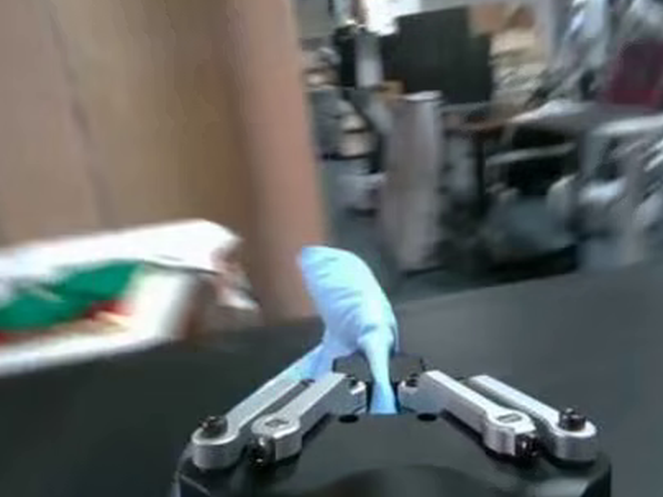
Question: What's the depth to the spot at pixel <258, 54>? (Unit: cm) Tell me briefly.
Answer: About 159 centimeters.

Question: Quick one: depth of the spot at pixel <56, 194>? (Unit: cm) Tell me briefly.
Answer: Maybe 177 centimeters.

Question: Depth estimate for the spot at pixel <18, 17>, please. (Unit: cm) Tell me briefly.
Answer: About 156 centimeters from the camera.

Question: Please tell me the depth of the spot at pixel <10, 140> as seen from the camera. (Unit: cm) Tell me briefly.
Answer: About 176 centimeters.

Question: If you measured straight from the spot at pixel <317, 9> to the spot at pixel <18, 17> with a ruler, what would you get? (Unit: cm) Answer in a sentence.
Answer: That's roughly 557 centimeters.

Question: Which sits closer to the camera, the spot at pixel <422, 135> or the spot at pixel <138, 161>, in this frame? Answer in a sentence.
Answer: The spot at pixel <138, 161> sits closer.

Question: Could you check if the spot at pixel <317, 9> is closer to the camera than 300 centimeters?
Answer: no

